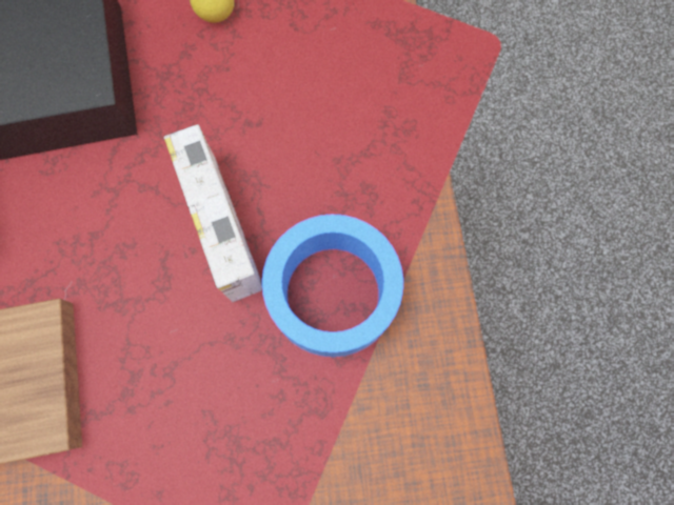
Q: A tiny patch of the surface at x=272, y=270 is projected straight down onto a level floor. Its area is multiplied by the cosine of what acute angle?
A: about 0°
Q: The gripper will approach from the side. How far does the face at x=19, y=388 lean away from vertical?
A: about 90°
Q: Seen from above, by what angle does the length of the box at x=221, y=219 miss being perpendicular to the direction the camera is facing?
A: about 68°
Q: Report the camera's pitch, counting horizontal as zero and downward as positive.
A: about 75°
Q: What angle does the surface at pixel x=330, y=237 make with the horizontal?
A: about 89°
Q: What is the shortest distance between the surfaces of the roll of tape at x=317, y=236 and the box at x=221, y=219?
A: about 0.5 cm
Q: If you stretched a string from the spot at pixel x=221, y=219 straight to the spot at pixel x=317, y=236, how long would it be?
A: about 7.3 cm
